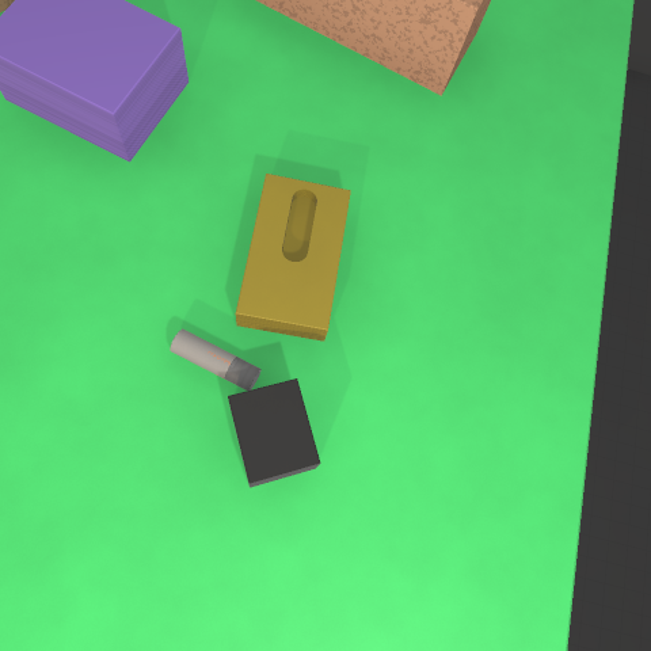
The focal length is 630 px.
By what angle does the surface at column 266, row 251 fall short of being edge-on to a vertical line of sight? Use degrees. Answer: 90 deg
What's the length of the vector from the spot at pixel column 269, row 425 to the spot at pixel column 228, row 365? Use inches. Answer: 1.8 inches
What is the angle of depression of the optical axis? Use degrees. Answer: 71 deg
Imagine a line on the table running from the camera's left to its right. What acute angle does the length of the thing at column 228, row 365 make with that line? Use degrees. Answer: 27 deg
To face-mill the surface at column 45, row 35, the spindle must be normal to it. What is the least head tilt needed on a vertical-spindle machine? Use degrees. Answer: 0 deg
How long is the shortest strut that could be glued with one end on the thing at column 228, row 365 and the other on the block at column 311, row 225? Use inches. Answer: 0.7 inches
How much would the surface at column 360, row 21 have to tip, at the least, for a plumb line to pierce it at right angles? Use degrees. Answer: 90 deg
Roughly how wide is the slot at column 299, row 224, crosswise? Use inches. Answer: 0.6 inches
